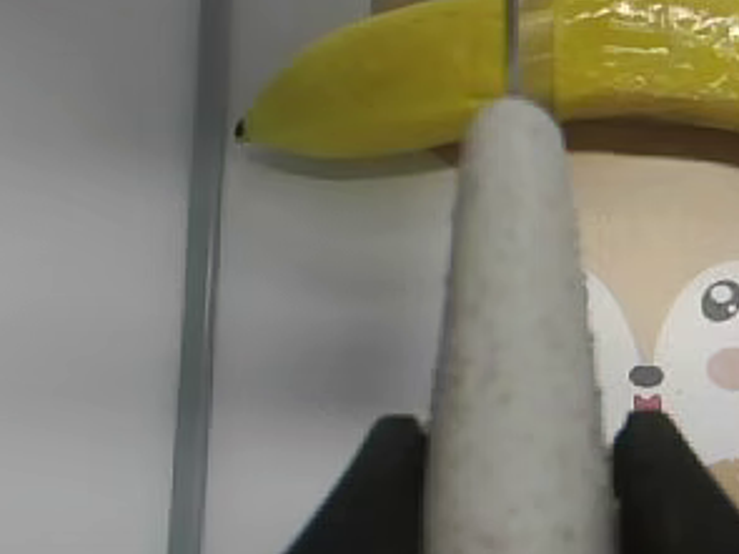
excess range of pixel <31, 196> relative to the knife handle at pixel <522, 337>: 8.6 inches
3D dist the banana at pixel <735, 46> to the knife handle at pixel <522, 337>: 7.3 inches
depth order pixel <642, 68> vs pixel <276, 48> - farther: pixel <276, 48>
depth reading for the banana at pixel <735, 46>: 10.6 inches
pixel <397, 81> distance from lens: 11.0 inches
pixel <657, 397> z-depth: 11.3 inches
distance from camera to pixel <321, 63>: 11.3 inches
